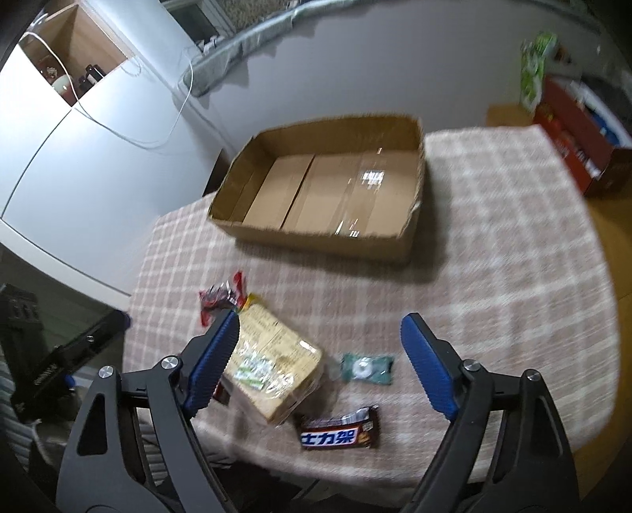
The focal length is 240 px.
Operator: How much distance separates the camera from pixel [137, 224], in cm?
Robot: 49.0 centimetres
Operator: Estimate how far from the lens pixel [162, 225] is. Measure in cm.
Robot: 49.0 centimetres
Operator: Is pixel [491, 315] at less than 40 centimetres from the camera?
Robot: yes
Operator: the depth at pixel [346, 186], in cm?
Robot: 30.8 centimetres
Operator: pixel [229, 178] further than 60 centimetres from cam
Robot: no
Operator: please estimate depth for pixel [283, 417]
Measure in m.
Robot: 0.193 metres
